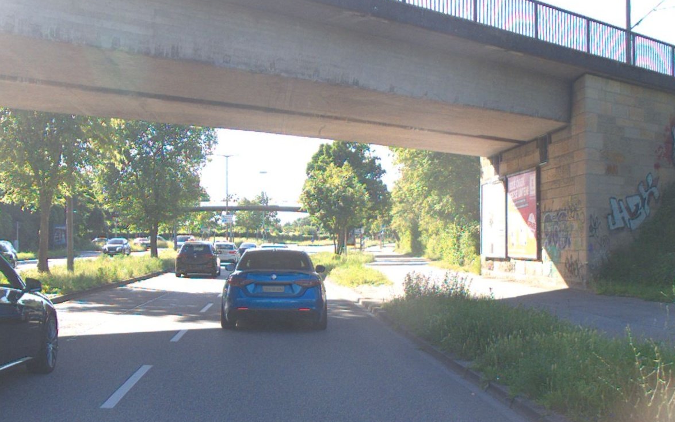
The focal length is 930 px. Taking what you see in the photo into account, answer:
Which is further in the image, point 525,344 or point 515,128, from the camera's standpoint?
point 515,128

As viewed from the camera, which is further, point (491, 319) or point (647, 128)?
point (647, 128)

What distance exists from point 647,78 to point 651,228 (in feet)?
13.2

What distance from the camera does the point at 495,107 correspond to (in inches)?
928

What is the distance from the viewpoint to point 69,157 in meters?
33.5

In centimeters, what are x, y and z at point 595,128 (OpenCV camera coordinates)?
(688, -209, 2525)

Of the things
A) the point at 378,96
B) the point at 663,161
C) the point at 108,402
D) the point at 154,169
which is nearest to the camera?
the point at 108,402

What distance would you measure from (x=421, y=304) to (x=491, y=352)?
6.59 meters

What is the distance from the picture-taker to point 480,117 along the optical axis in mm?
25022

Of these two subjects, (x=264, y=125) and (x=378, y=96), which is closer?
(x=378, y=96)

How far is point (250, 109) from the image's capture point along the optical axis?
901 inches

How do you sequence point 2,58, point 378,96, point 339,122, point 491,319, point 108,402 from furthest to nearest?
point 339,122 → point 378,96 → point 2,58 → point 491,319 → point 108,402

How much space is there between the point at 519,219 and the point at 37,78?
18.0 meters

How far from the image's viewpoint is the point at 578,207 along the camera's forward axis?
25.6 metres

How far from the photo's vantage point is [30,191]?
33.0 m

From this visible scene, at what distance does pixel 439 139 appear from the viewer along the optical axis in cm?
3021

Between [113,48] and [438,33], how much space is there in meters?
7.58

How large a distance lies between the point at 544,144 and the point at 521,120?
398 centimetres

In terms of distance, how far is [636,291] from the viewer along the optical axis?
22.1 meters

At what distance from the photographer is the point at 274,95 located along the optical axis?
20750 millimetres

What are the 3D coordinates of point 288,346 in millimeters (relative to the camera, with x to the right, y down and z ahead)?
(-735, 1938, 13933)

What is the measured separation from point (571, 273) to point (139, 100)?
12.9 m

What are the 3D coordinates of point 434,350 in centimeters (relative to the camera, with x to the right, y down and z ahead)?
(138, 190, 1335)
